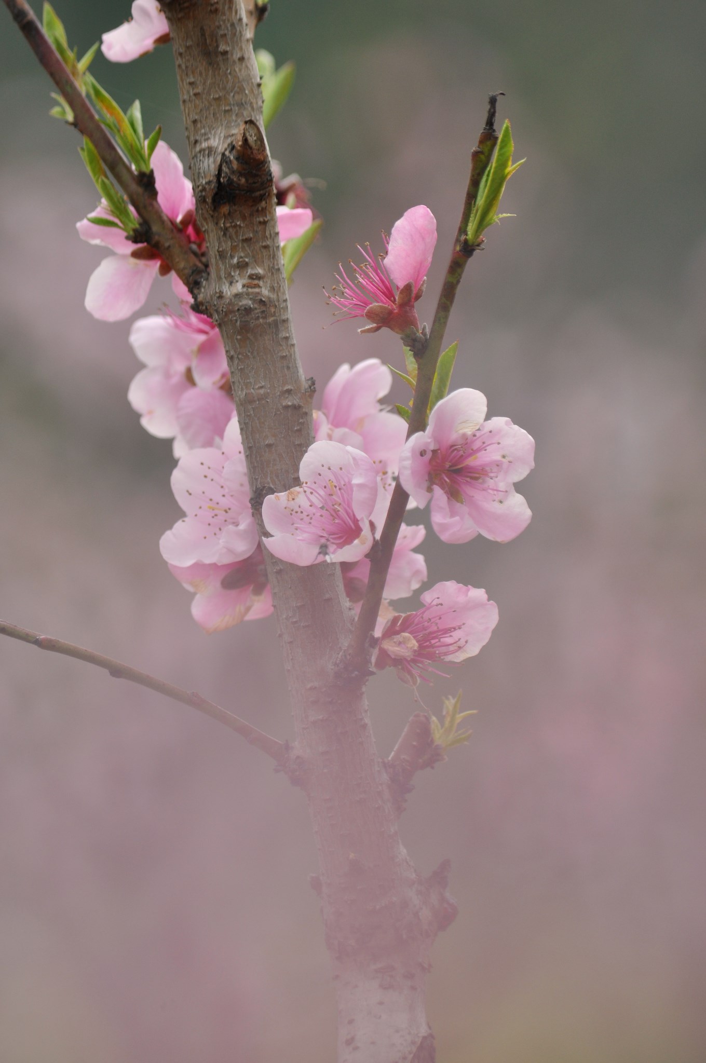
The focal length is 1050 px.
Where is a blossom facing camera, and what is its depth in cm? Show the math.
Position in the image: (469, 470)
Edges: (447, 396), (490, 538)
Size in pixels = sqrt((490 - 447)^2 + (538 - 396)^2) = 148 px
Real size: about 3.2 cm
Depth = focal length * real size / size in pixels = 1050 * 3.2 / 148 = 22.7 cm
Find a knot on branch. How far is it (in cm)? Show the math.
Position in the image: (411, 757)
Edges: (397, 811), (428, 714)
Size in pixels = sqrt((428 - 397)^2 + (811 - 714)^2) = 102 px
Real size: about 2.6 cm
Depth = focal length * real size / size in pixels = 1050 * 2.6 / 102 = 26.8 cm
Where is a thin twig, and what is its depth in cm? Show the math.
Position in the image: (421, 404)
Edges: (353, 672), (498, 94)
Size in pixels = sqrt((498 - 353)^2 + (672 - 94)^2) = 596 px
Real size: about 12.0 cm
Depth = focal length * real size / size in pixels = 1050 * 12.0 / 596 = 21.1 cm
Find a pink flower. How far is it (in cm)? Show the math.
Position in the image: (132, 257)
Edges: (96, 317), (181, 164)
Size in pixels = sqrt((181 - 96)^2 + (317 - 164)^2) = 175 px
Real size: about 4.6 cm
Depth = focal length * real size / size in pixels = 1050 * 4.6 / 175 = 27.6 cm
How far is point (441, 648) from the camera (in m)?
0.254
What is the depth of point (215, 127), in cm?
23.8
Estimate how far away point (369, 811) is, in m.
0.250
